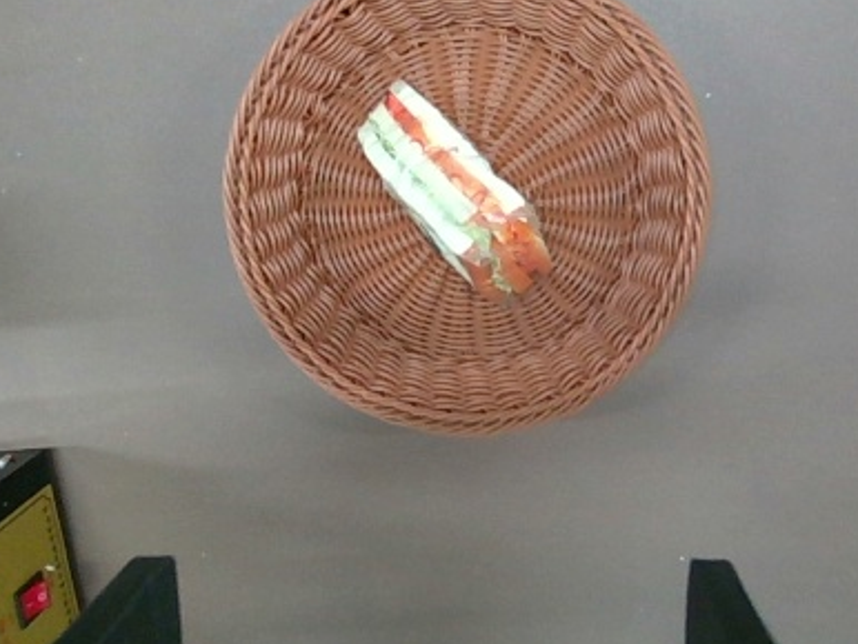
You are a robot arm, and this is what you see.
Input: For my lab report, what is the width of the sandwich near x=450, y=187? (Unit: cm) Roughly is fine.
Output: 5
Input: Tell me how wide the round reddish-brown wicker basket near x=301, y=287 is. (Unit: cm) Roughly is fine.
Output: 29
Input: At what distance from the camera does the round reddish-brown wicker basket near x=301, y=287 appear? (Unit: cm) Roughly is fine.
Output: 56
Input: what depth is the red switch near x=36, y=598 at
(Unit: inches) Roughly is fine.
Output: 22
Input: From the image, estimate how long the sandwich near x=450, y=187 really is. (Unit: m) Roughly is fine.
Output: 0.14
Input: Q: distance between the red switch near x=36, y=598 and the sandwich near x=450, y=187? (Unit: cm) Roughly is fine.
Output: 39
